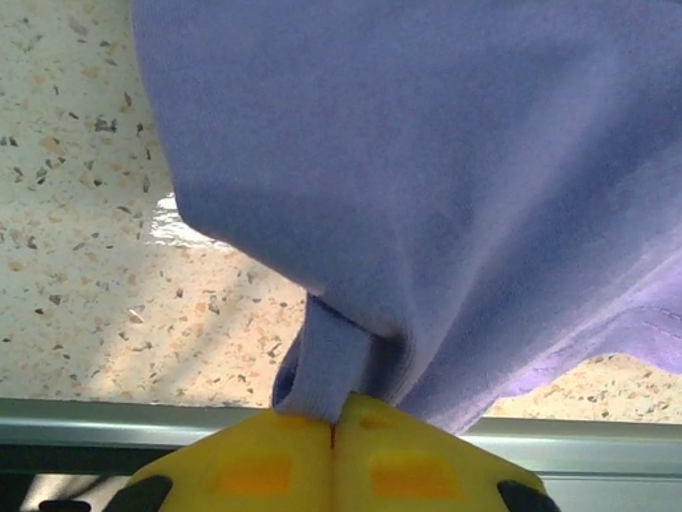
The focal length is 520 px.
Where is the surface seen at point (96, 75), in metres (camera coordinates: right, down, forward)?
(-0.059, -0.043, 0.120)

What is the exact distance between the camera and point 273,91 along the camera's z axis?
111 millimetres

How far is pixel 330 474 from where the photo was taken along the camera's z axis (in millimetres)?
66

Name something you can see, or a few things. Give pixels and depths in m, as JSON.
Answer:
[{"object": "purple cloth", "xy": [459, 141], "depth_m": 0.120}]

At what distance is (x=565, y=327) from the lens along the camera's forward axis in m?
0.14

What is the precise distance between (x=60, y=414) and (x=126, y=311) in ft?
0.14

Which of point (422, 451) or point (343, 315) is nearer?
point (422, 451)

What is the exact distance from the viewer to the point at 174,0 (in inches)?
4.12

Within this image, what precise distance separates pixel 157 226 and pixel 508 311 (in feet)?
0.31

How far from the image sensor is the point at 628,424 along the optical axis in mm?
192

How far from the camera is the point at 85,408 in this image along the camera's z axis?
6.34 inches

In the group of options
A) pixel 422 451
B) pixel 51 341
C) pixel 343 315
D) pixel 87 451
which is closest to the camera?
pixel 422 451

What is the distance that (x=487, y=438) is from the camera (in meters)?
0.18

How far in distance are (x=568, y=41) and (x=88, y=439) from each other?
7.07 inches

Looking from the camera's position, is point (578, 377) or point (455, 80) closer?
point (455, 80)

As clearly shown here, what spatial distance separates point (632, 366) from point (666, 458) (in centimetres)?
5.1

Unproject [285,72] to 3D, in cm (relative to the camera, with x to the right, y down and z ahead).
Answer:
(-1.2, -4.0, 11.0)

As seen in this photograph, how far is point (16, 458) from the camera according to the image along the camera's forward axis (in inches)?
6.49
